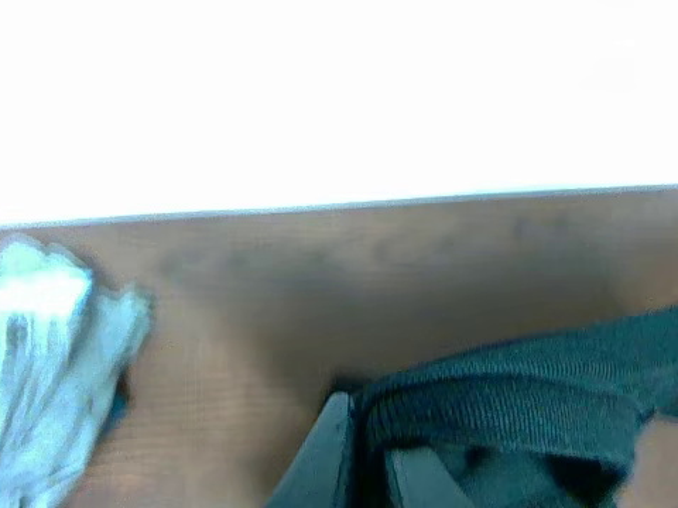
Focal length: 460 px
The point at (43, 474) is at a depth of thirty-eight centimetres.
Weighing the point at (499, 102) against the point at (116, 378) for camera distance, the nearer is the point at (116, 378).
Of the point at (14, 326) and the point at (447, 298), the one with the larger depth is the point at (447, 298).
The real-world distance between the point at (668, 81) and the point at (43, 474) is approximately ninety centimetres.
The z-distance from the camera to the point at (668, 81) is sixty-six centimetres.
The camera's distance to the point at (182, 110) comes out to fifty-five centimetres.
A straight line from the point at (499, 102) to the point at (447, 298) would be twenty-eight centimetres long.
